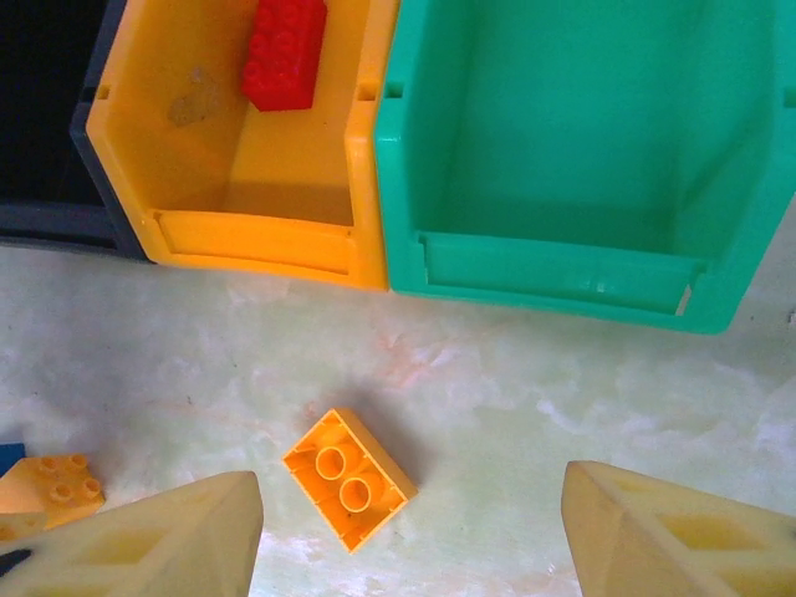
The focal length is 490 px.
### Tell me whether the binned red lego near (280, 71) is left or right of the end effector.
left

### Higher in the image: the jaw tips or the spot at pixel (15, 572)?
the jaw tips

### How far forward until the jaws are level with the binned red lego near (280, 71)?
around 20.2 centimeters

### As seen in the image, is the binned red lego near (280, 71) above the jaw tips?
yes

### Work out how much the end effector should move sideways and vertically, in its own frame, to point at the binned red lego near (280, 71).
left: 6.4 centimeters, then up: 7.5 centimeters

